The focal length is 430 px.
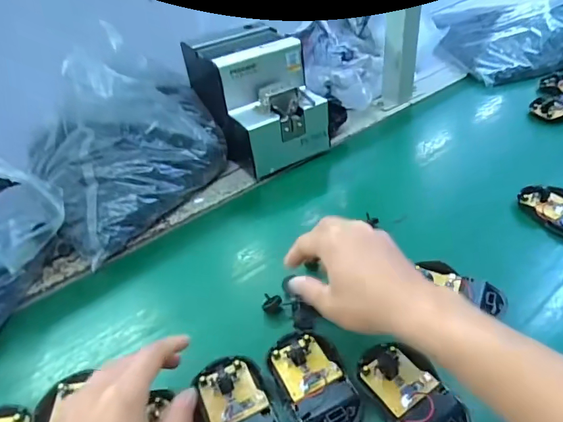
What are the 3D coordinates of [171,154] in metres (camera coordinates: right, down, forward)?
(-0.135, -0.071, 0.543)

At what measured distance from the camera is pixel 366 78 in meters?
0.78

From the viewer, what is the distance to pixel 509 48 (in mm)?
757

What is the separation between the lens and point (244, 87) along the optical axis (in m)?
0.56

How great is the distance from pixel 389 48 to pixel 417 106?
0.383 ft

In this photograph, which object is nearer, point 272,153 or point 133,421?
point 133,421

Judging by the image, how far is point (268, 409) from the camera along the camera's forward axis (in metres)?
0.34

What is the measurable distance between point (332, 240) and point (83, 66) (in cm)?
36.5

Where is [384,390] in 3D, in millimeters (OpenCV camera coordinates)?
(82, 143, 337)

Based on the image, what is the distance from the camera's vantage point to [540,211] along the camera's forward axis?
465mm

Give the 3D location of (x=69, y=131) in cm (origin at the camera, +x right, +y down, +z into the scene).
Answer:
(-25.6, -9.7, 53.8)

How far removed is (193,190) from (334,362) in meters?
0.30

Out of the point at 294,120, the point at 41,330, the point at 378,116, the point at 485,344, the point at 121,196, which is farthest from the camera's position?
the point at 378,116

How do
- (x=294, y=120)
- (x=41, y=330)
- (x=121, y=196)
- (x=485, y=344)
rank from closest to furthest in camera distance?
(x=485, y=344), (x=41, y=330), (x=121, y=196), (x=294, y=120)

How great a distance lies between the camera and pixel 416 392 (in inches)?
12.99

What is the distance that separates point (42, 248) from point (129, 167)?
12.9 cm

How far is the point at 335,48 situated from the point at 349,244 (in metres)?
0.54

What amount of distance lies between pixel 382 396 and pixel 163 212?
0.34 meters

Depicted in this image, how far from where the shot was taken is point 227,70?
1.774 feet

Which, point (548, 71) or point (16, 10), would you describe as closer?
point (548, 71)

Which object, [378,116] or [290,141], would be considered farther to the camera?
[378,116]

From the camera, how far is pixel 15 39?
941mm

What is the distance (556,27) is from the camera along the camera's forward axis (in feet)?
2.48
